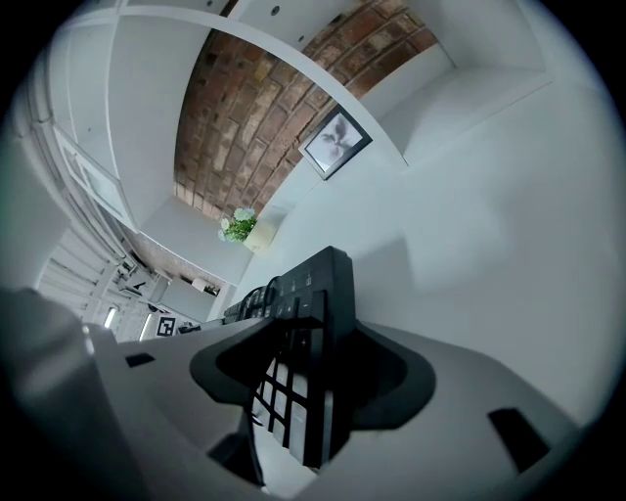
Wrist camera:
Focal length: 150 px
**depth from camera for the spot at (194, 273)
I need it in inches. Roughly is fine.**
66 in

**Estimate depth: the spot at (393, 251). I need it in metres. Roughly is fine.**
0.12 m

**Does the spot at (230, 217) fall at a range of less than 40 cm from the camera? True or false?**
false

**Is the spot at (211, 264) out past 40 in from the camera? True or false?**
false

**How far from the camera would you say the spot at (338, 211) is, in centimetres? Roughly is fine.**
24 cm

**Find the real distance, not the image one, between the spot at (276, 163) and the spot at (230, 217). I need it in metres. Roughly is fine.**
0.42 m

